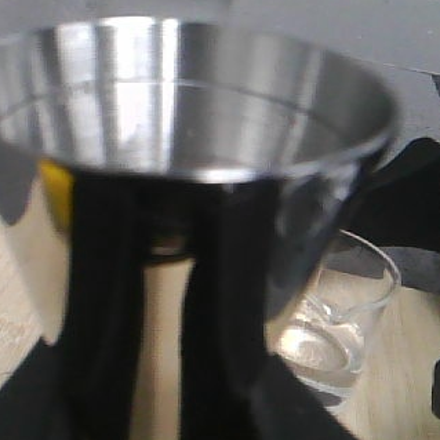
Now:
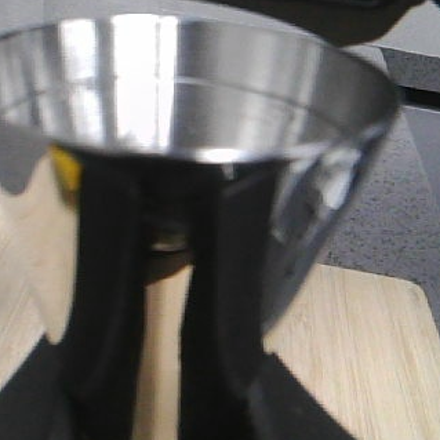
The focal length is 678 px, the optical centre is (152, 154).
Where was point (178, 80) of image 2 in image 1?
moved
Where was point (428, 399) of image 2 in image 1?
out of view
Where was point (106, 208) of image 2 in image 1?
on the gripper
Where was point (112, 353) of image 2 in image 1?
on the gripper
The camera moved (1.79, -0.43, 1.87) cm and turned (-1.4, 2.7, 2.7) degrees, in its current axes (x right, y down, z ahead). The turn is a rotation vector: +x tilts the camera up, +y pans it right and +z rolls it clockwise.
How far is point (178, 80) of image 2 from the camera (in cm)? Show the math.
In image 1: it moved, so can't triangulate
Depth ~ 11.7 cm
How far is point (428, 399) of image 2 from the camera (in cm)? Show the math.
In image 1: out of view, so can't triangulate
Depth ~ 27.0 cm
